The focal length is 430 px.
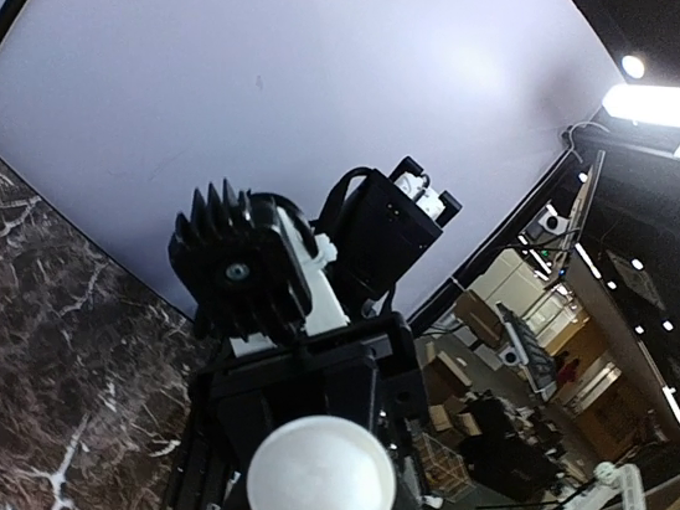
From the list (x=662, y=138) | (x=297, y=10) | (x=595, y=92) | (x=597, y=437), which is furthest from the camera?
(x=597, y=437)

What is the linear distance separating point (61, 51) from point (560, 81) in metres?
0.939

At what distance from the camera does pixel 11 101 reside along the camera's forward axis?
0.623m

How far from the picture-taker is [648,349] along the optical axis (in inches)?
168.20

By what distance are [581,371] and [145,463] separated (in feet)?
16.729

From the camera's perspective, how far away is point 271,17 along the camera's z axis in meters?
0.630

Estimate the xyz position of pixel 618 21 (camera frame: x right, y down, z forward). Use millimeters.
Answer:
(1688, -1362, 1903)

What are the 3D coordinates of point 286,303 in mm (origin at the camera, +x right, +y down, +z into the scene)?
(-19, 17, 151)

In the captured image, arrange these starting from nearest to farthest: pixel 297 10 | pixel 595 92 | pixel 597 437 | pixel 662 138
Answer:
pixel 662 138
pixel 297 10
pixel 595 92
pixel 597 437

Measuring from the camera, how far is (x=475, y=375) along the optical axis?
4.089 metres

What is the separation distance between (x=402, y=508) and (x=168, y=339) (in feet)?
2.078

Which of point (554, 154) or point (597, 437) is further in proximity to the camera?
point (597, 437)

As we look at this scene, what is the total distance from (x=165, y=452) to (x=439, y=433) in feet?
9.907

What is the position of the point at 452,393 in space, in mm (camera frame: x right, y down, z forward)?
(1041, 1271, 3694)

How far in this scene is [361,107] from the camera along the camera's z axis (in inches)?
27.21

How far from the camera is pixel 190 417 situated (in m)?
0.534

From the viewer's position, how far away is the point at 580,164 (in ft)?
2.416

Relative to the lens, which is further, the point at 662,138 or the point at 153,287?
the point at 153,287

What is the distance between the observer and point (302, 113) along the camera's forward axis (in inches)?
27.08

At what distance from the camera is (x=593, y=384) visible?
428.3 cm

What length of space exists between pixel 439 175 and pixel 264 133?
315 mm

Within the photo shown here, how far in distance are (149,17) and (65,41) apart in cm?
17.8
